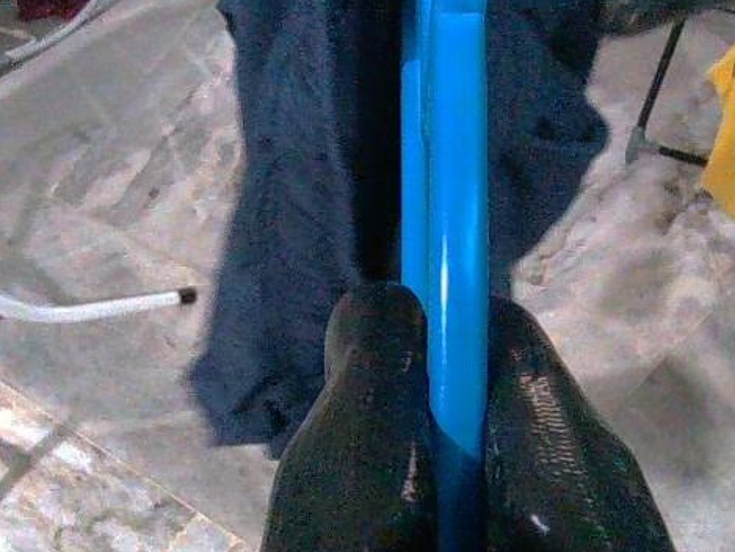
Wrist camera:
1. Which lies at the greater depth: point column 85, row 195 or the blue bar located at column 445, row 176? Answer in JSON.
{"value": "point column 85, row 195"}
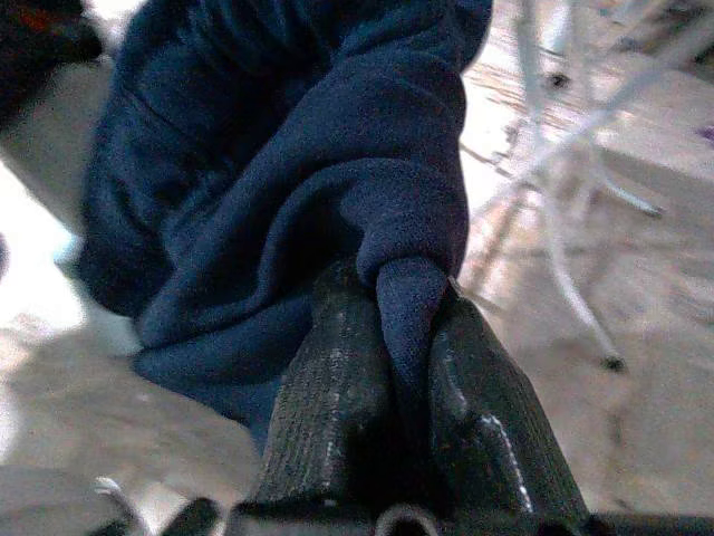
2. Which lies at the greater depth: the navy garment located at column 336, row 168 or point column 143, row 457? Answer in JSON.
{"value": "point column 143, row 457"}
